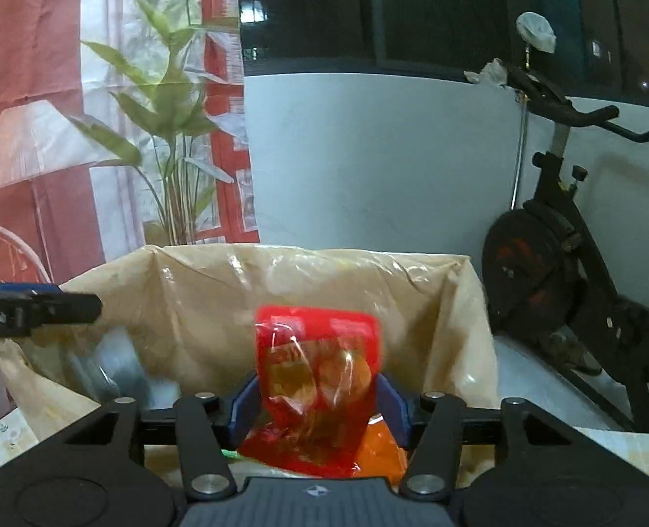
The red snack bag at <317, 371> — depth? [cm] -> approximately 12.9 centimetres
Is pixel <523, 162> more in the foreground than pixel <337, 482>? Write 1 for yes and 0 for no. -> 0
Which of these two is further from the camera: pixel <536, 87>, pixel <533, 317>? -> pixel <533, 317>
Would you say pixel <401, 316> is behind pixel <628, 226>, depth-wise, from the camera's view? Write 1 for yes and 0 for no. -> 0
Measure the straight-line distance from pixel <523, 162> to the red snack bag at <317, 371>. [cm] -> approximately 155.0 centimetres
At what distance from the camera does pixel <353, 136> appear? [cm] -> approximately 113.9 centimetres
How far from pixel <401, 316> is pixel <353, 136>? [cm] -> approximately 98.0 centimetres
